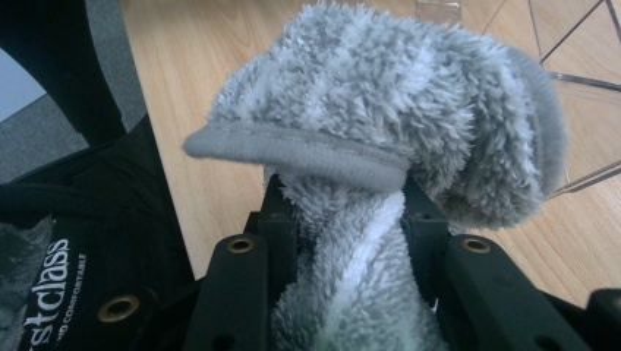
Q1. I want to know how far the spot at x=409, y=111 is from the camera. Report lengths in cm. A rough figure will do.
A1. 8 centimetres

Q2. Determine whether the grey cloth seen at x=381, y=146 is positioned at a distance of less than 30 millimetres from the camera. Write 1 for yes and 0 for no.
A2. 0

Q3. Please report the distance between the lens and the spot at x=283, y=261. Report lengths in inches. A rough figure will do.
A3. 3 inches

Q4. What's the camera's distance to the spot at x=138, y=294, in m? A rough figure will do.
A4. 0.06 metres

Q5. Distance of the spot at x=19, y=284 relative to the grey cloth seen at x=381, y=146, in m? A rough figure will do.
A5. 0.29 metres

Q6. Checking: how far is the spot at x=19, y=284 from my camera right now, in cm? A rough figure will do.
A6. 23 centimetres

